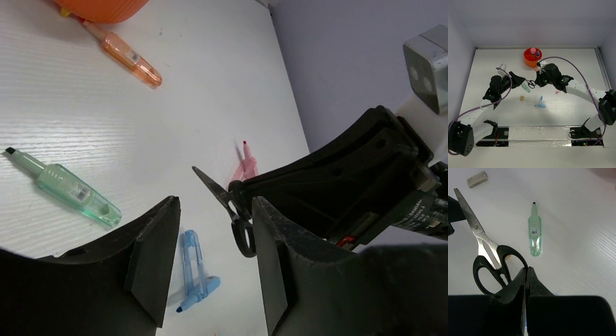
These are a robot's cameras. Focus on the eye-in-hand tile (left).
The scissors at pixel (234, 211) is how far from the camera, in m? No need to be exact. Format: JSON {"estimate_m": 0.20}
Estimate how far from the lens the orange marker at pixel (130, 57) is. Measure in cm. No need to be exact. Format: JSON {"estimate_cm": 34}
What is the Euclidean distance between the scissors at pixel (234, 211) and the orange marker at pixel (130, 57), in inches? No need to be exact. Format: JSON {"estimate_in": 10}
